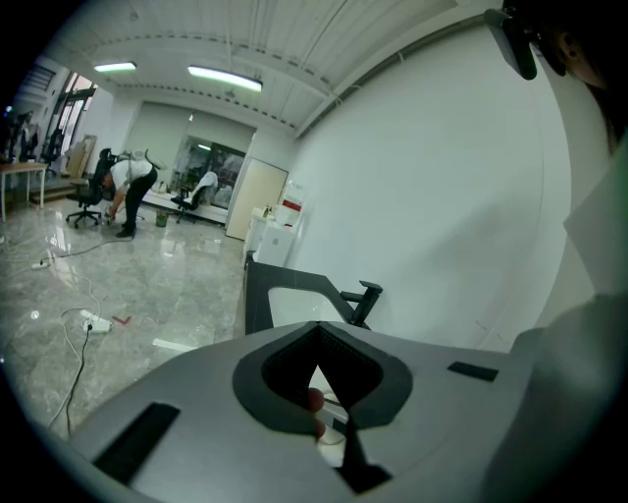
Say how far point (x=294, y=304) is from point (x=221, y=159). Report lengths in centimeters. They're about 376.2cm apart.
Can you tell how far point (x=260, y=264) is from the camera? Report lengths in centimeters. 69.7cm.
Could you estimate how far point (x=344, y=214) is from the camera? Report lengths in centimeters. Maybe 88.1cm.
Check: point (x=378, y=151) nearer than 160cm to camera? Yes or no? yes
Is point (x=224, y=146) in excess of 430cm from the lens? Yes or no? no
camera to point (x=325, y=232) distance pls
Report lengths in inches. Depth: 41.1in.
